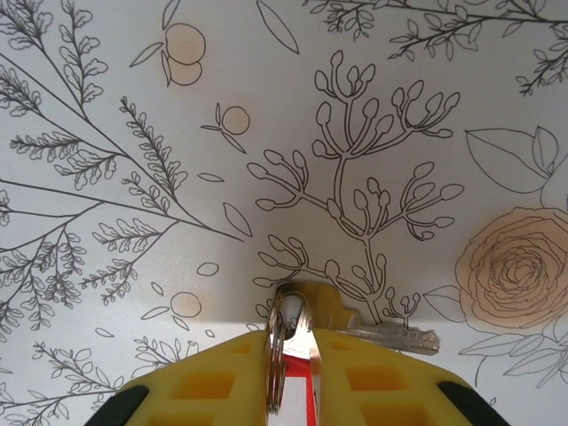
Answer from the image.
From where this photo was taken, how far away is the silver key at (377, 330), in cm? 10.4 centimetres, roughly.
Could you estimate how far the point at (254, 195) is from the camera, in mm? It's about 91 millimetres away.
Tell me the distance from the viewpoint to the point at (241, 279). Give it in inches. Approximately 3.9 inches.
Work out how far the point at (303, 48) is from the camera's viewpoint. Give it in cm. 8.0 centimetres.
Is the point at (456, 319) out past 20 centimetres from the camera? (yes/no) no
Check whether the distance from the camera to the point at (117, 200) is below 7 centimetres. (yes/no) no
